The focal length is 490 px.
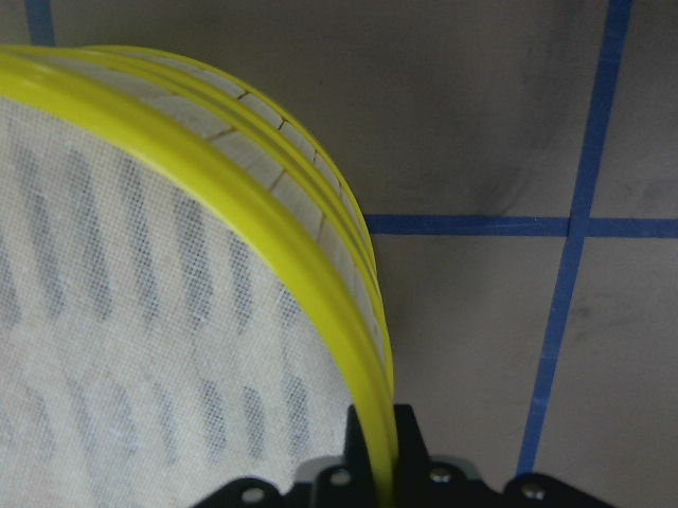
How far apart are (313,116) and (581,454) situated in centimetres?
25.0

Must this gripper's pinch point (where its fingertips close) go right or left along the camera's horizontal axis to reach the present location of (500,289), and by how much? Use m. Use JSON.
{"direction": "right", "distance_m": 0.068}

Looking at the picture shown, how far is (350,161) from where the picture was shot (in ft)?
0.734

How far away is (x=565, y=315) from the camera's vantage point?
0.256 m

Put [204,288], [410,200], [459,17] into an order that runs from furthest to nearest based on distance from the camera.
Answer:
[410,200], [459,17], [204,288]

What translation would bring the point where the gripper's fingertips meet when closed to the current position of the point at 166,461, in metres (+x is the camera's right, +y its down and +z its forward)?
(-0.072, 0.013, 0.009)

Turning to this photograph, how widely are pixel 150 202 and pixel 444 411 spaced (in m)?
0.206

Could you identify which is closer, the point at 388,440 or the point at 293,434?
the point at 388,440

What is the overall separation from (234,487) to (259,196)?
0.209ft

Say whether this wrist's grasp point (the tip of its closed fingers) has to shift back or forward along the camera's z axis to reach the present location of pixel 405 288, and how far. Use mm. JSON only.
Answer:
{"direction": "forward", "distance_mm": 88}

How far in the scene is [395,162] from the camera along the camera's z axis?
0.225m

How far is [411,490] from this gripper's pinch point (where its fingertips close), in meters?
0.051

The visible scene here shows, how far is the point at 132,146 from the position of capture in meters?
0.092

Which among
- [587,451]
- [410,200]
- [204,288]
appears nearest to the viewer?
[204,288]

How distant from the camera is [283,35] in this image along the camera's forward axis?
0.204 meters

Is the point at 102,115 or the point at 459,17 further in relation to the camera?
the point at 459,17

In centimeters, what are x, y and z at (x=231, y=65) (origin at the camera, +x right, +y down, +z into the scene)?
(-4.8, -7.9, 20.7)

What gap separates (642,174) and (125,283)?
227mm

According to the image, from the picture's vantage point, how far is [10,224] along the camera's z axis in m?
0.137

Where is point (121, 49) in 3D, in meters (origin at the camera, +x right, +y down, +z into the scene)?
(-0.092, -0.083, 0.201)

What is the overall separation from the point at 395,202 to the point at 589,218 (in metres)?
0.095

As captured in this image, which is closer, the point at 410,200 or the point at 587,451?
the point at 410,200

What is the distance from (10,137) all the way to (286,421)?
0.115 m

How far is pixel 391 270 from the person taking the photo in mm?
244

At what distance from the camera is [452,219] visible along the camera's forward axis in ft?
0.772

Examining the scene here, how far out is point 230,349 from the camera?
0.502 feet

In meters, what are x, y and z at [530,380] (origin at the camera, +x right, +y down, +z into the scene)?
(0.102, 0.072, 0.270)
